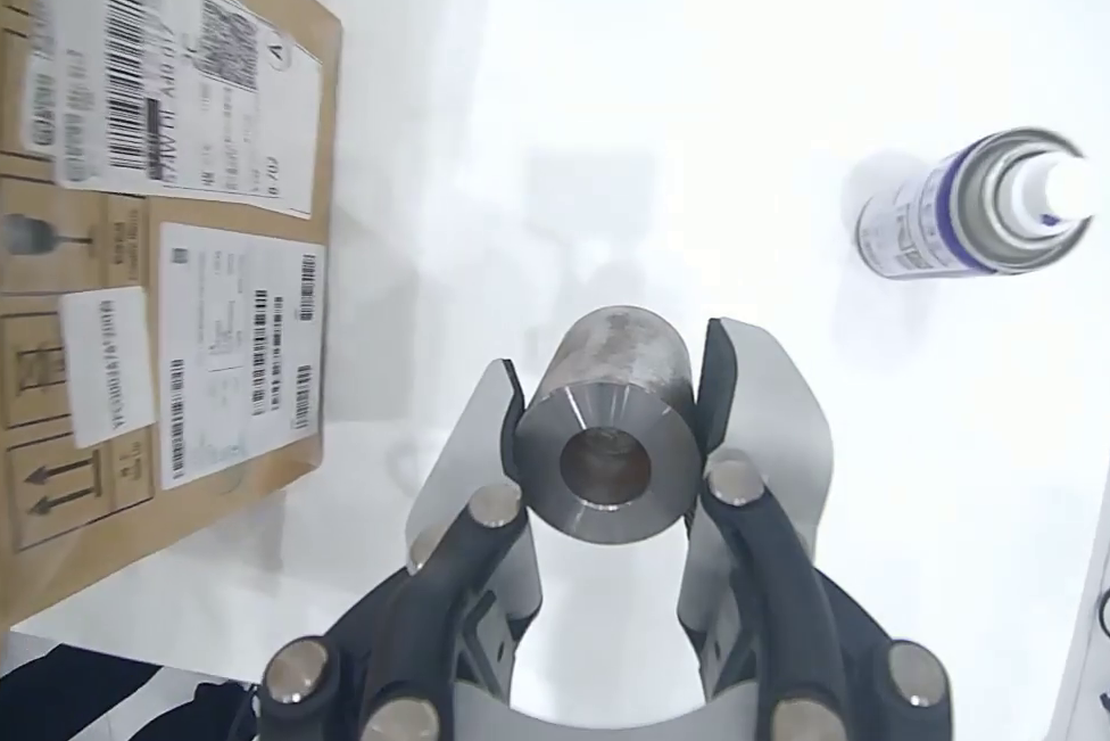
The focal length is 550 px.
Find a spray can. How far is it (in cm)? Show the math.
Location: (949, 220)
Opposite edges: (965, 149), (979, 276)
Size in pixels = √((979 − 965)² + (276 − 149)²) = 128 px
Real size ≈ 4.2 cm
Distance from the camera = focal length × real size ÷ size in pixels = 550 × 4.2 ÷ 128 = 18.0 cm
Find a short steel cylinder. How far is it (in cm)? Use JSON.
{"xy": [609, 450], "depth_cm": 10.9}
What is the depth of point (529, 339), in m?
0.285
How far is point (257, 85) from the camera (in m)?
0.221
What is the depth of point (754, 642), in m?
0.070
